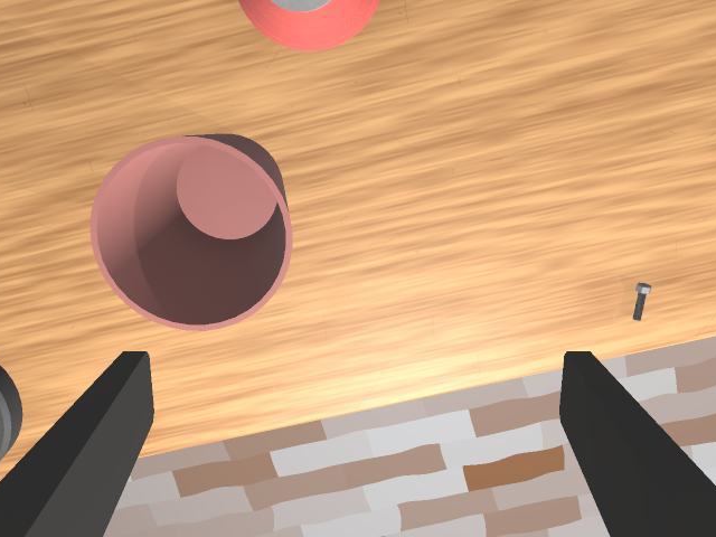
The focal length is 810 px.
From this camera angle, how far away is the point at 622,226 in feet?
1.541

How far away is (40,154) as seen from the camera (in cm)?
45.9

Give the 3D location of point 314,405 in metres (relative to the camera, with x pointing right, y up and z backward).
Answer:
(-0.027, -0.085, -0.505)

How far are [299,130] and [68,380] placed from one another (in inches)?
8.29

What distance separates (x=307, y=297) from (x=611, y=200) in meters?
0.186

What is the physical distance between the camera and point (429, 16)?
1.429 feet

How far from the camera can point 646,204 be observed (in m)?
0.466

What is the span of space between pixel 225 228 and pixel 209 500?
45.25 inches

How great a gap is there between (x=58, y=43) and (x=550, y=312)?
1.041ft

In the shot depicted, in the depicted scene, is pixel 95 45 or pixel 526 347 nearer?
pixel 95 45

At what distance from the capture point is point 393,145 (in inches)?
17.97

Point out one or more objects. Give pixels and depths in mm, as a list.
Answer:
- cup (194, 229): 463 mm
- bolt (640, 301): 477 mm

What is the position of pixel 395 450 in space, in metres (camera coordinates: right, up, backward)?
(0.068, -0.330, -1.472)

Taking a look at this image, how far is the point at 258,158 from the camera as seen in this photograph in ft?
1.256

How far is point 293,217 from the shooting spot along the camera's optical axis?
0.469 meters

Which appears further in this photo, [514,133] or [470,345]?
[470,345]

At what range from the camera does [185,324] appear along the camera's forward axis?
14.87 inches
